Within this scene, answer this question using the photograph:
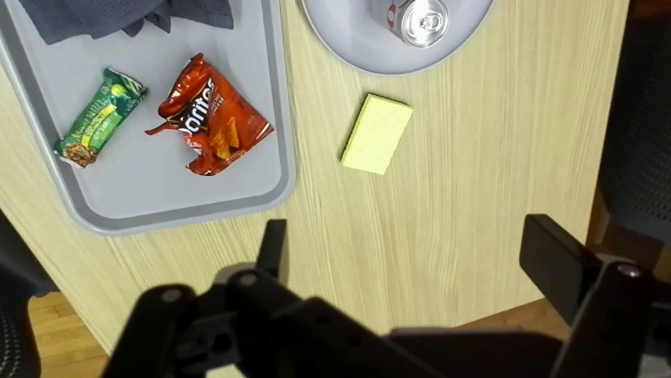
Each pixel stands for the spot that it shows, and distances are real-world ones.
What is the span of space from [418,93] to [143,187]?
0.405 meters

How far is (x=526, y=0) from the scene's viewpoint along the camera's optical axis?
1.951 ft

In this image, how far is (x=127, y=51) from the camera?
497 millimetres

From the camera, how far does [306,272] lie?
744mm

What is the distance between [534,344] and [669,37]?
1172mm

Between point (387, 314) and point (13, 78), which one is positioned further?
point (387, 314)

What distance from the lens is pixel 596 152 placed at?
2.533ft

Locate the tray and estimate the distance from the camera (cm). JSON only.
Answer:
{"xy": [153, 186], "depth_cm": 59.0}

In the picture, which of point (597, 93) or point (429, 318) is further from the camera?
point (429, 318)

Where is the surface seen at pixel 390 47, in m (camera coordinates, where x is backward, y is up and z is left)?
(-0.573, 0.186, -0.073)

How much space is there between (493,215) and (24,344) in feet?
2.969

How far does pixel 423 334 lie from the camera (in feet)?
0.306

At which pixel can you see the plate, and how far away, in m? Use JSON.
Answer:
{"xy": [343, 19], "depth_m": 0.540}

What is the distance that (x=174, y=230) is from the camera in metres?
0.636

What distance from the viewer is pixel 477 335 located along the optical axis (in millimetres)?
93

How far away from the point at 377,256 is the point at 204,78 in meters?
0.432

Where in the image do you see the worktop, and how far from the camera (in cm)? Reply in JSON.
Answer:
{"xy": [474, 183], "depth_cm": 73.8}

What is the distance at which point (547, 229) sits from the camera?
0.144 meters

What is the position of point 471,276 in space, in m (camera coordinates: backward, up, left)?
(-0.858, -0.171, -0.266)

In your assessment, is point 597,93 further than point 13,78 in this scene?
Yes
